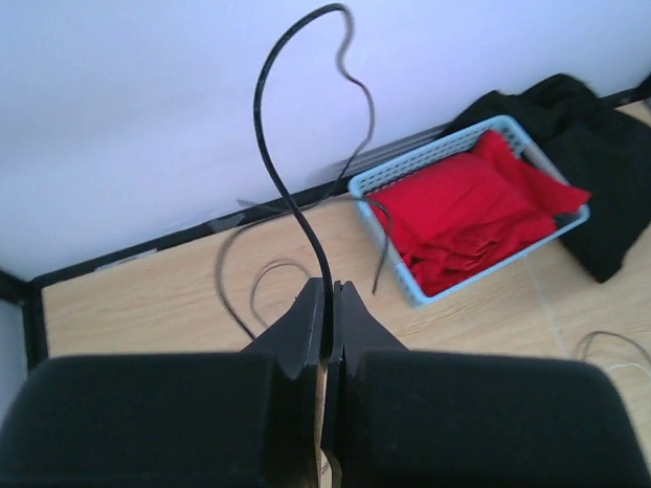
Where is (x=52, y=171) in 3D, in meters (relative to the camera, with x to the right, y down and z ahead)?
(-0.299, -0.080, 0.448)

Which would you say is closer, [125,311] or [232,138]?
[232,138]

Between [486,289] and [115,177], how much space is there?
1.757ft

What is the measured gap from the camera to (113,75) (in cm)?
37.4

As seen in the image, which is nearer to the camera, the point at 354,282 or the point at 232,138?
the point at 232,138

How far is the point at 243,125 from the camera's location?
1.638 ft

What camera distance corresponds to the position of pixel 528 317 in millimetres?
604

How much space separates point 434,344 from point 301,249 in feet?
0.792

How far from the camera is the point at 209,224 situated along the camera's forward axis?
0.666 metres

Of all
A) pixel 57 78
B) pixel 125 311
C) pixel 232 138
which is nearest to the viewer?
pixel 57 78

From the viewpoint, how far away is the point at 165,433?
31 millimetres

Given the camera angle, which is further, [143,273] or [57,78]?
[143,273]

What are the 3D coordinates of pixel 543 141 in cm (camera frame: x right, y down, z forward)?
(35.4, -16.6, 65.7)

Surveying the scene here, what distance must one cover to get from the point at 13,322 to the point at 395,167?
0.603m

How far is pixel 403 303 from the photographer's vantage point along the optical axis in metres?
0.609

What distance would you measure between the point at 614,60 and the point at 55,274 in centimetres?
99.2

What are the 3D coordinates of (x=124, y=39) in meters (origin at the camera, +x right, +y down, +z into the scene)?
(-0.172, -0.175, 0.349)

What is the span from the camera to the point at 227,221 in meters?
0.669

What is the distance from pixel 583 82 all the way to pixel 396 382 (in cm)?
89.0

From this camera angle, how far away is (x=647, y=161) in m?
0.691

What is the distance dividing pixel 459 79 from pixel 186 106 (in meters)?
0.383

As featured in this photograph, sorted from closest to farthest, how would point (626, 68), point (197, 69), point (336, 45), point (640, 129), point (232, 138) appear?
point (197, 69) < point (336, 45) < point (232, 138) < point (640, 129) < point (626, 68)

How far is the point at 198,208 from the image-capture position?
0.626 meters
